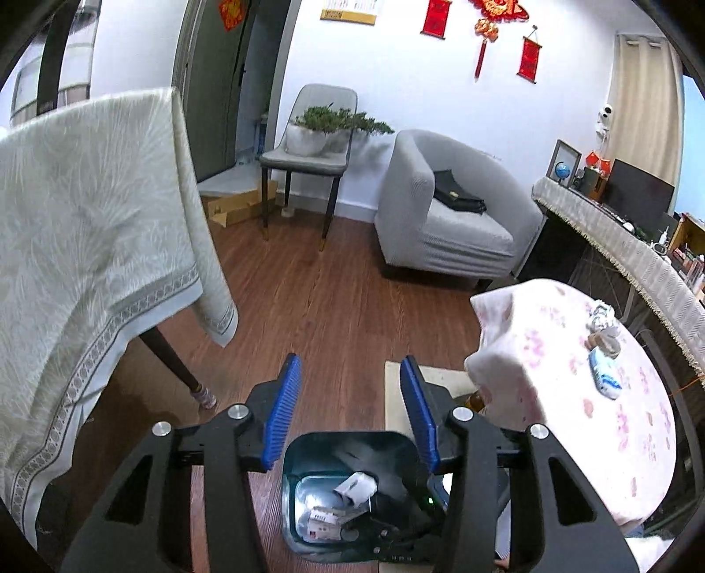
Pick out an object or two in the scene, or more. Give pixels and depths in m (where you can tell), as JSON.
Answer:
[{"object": "bin", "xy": [309, 450], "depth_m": 0.431}, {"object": "white cloth", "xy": [88, 229]}, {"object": "grey armchair", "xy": [445, 212], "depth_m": 1.093}, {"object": "plant", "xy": [309, 146], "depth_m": 1.147}, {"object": "pink floral table", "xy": [573, 375], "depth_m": 0.242}]

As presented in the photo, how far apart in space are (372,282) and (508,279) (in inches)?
38.32

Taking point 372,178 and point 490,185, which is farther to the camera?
point 372,178

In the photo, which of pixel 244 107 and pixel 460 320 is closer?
pixel 460 320

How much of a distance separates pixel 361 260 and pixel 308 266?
10.85 inches

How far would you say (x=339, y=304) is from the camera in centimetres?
105.9

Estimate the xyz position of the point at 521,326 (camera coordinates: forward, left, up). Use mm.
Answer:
(299, -221, -45)

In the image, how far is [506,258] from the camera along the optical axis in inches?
44.55

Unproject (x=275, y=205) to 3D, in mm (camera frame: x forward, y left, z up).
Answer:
(1623, 476, 553)

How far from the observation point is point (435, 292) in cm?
124.0

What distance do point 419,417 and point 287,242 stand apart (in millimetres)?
1353

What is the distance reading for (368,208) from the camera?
1.666m

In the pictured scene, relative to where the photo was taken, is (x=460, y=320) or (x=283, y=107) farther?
(x=283, y=107)

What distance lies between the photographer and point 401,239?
3.564 ft

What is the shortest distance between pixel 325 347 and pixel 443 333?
476 mm

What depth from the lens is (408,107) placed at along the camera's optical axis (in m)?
1.266

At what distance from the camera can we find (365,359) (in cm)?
87.1

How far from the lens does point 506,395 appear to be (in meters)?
0.265
